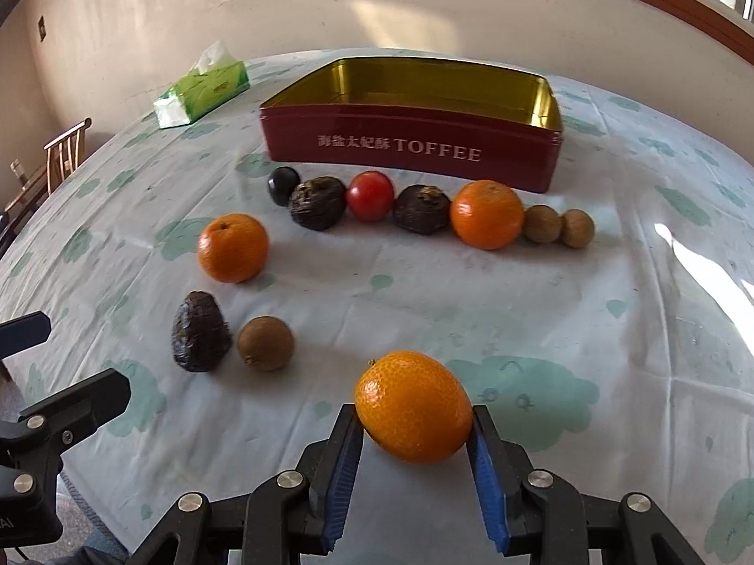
If I poke the green tissue box at (194, 94) on its left side, will it slide toward the centre of the photo?
Answer:
yes
Imagine arms parked at each side of the frame. Which arm, left or right, would need to stretch more to reach the green tissue box at (194, 94)?
Answer:
right
Pushing the cloth at (678, 360) leftward: does that bring it nearer the image centre?
Answer:
yes
